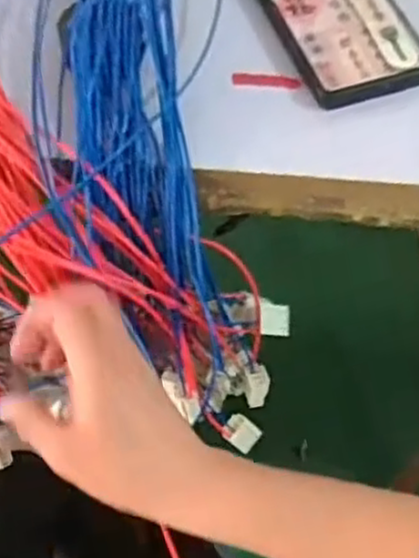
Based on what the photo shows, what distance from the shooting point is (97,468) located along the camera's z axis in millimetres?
364

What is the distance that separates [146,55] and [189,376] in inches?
7.66

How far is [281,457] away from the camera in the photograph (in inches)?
43.48

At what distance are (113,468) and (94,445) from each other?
1.6 centimetres

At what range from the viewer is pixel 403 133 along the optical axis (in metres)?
0.442

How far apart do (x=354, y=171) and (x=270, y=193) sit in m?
0.050

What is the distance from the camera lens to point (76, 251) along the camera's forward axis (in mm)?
414

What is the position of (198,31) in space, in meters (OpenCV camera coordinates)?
(-0.007, -0.148, 0.479)

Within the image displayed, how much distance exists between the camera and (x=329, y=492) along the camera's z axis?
1.282ft

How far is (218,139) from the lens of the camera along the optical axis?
0.442 m

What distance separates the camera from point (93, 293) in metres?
0.395

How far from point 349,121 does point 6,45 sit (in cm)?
20.5

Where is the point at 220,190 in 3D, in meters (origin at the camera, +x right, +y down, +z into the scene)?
(0.007, -0.049, 0.440)

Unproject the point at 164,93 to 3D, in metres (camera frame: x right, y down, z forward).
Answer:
(-0.025, -0.100, 0.425)

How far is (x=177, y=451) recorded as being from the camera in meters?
0.381

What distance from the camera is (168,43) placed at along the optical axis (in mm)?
437
